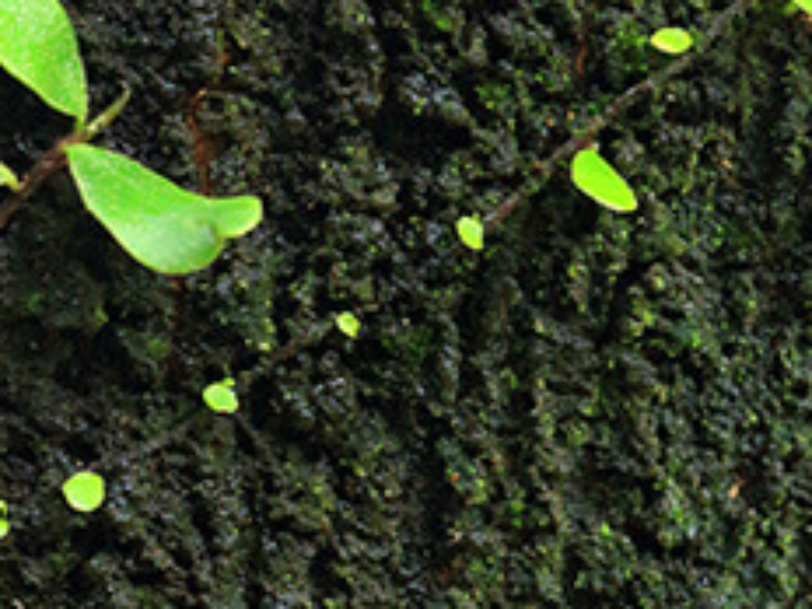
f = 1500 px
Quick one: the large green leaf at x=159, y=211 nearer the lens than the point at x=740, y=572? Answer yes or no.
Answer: yes
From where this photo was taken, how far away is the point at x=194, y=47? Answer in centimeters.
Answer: 25.2 cm.
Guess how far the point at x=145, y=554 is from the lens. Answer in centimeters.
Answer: That's 25.4 cm.
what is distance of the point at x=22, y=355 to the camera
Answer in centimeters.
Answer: Maybe 25.2 cm.
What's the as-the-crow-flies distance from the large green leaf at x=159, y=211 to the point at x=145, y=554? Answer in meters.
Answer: approx 0.059 m
